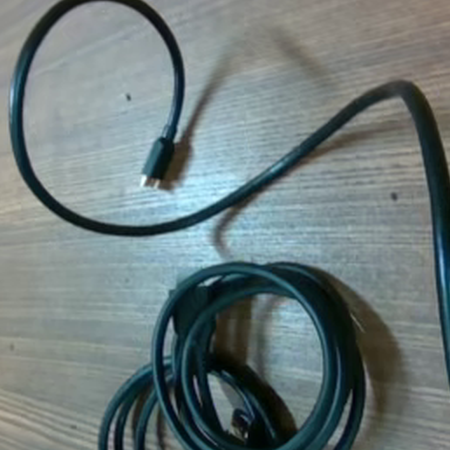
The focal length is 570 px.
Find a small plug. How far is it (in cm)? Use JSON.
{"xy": [156, 168], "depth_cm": 30.5}
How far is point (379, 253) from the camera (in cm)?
23.7
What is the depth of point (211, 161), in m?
0.294
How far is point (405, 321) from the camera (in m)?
0.230
